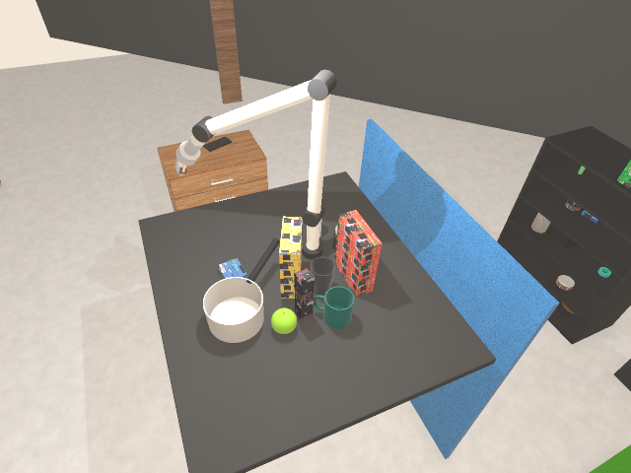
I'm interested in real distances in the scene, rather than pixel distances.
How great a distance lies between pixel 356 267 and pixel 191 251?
0.585 m

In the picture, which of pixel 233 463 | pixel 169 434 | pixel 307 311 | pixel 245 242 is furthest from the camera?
pixel 169 434

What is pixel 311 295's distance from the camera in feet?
4.004

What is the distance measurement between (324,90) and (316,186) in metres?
0.308

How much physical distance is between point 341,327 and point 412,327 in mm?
215

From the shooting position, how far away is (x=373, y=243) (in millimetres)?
1214

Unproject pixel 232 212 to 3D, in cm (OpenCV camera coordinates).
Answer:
(-31.9, -9.2, 162.4)

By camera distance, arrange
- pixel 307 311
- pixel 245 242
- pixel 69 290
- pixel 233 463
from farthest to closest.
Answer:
pixel 69 290 > pixel 245 242 > pixel 307 311 > pixel 233 463

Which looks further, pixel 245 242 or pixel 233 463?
pixel 245 242

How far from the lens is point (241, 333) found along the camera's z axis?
119.3 cm

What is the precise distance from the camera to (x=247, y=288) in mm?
1295

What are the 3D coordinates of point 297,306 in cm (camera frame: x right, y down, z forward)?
(-5.4, 20.9, 125.9)

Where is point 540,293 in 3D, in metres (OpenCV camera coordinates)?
(0.584, 0.147, 1.099)

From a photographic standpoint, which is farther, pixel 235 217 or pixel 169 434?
pixel 169 434

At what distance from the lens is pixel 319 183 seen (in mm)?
1251

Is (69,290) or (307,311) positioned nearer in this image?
(307,311)

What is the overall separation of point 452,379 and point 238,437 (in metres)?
0.590

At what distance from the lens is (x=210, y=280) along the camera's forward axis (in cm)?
138.3

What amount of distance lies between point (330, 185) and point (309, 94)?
729 millimetres

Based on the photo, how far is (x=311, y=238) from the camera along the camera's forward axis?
141.0 cm

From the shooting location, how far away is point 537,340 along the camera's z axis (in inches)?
90.57

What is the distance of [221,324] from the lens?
115.6 centimetres

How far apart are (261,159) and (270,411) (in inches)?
61.35
